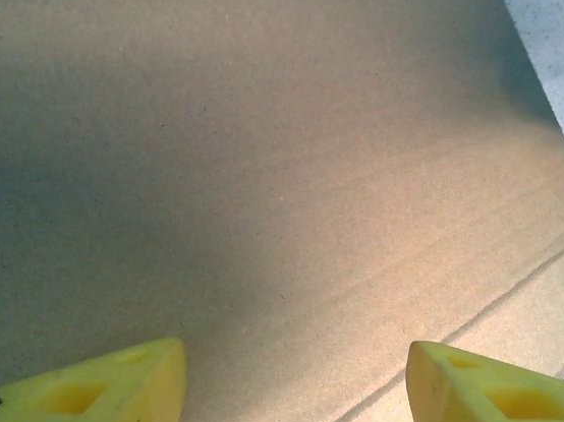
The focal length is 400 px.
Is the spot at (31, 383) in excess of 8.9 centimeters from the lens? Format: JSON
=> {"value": false}
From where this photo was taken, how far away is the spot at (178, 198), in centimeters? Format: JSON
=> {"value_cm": 11.0}
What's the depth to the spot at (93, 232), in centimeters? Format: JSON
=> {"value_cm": 9.8}
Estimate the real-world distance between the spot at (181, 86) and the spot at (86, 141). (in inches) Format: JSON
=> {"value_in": 1.2}
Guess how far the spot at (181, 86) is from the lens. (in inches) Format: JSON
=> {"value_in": 4.5}
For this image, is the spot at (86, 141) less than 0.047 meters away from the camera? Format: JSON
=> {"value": false}
